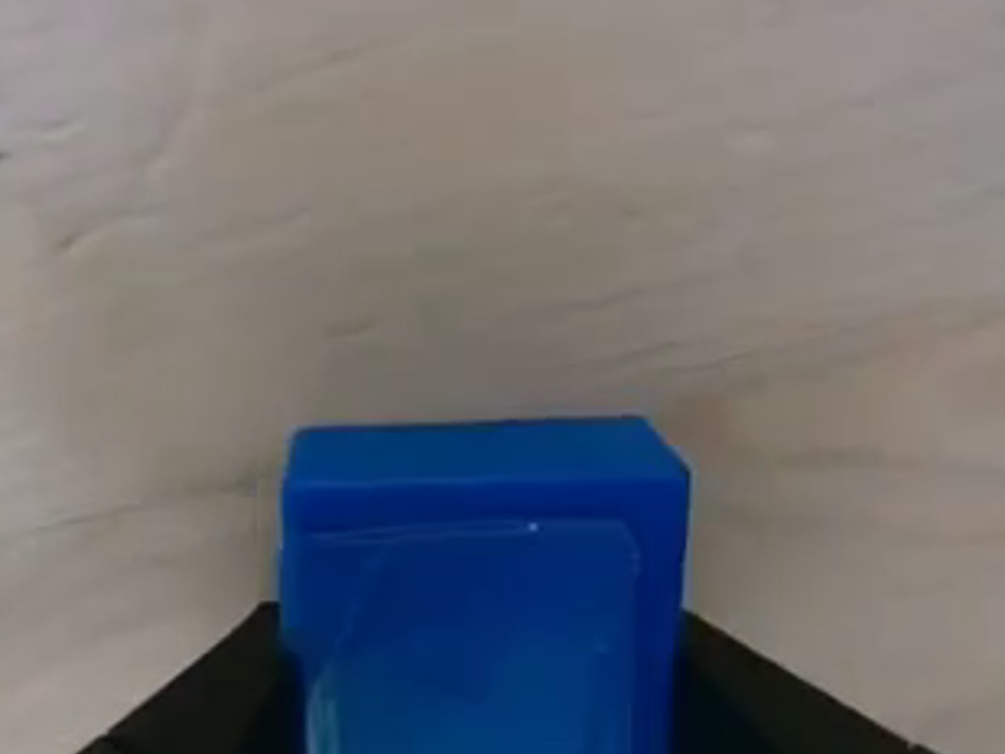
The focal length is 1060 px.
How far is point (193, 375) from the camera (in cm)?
9.6
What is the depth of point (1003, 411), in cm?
10.0
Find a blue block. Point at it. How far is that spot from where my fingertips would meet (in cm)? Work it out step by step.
Where the fingertips would meet: at (468, 653), depth ≈ 11.0 cm
Blue block: at (479, 537), depth ≈ 8.6 cm
Forward = object depth - fingertip depth = 8.6 - 11.0 = -2.4 cm
Right of the fingertips ≈ -0.1 cm
Down from the fingertips ≈ -1.3 cm
Total distance = √(forward² + right² + down²) = √((-2.4)² + (-0.1)² + (-1.3)²) = 2.7 cm
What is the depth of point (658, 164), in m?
0.09
